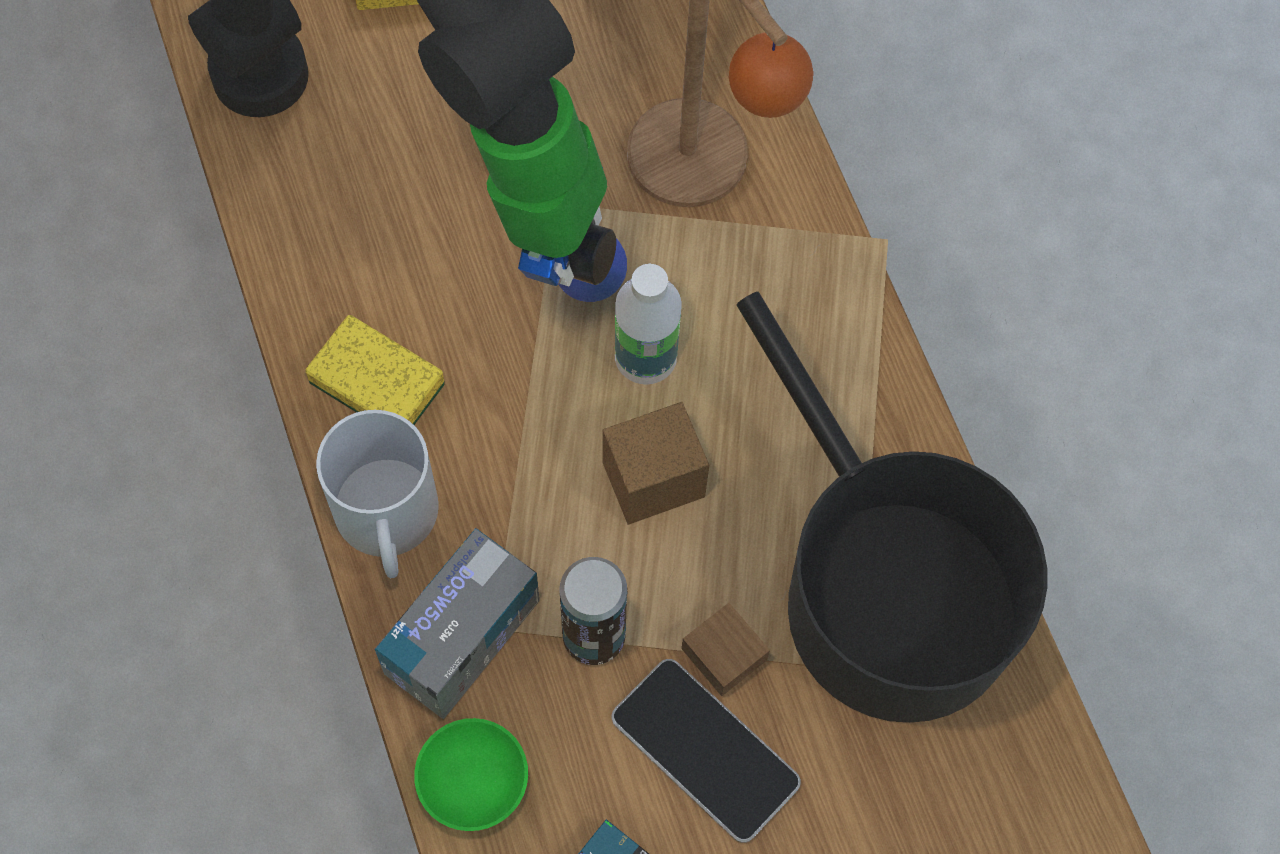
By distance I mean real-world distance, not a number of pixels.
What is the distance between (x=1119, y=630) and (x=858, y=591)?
2.716 feet

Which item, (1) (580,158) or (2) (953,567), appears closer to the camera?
(1) (580,158)

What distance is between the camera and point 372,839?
7.449ft

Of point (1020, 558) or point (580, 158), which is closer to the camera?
point (580, 158)

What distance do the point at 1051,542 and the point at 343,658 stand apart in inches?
34.63

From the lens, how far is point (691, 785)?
1598 millimetres

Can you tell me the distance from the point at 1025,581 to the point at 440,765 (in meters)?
0.50

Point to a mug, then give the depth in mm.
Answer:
[378, 478], 1699 mm

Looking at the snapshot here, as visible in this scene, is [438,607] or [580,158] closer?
[580,158]

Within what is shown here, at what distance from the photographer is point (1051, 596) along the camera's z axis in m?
2.40

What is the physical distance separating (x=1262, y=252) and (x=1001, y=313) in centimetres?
36.4

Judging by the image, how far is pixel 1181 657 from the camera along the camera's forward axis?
2372mm

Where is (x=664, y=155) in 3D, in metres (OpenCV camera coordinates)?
(0.023, -0.252, 1.816)

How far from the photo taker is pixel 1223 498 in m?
2.45

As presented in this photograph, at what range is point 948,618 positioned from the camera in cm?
165.8

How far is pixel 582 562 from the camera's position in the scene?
1534mm

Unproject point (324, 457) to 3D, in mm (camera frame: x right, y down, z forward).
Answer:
(-259, 25, 1609)

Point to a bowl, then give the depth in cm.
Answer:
(471, 774), 160.2 cm

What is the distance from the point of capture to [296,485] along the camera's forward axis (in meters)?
2.44
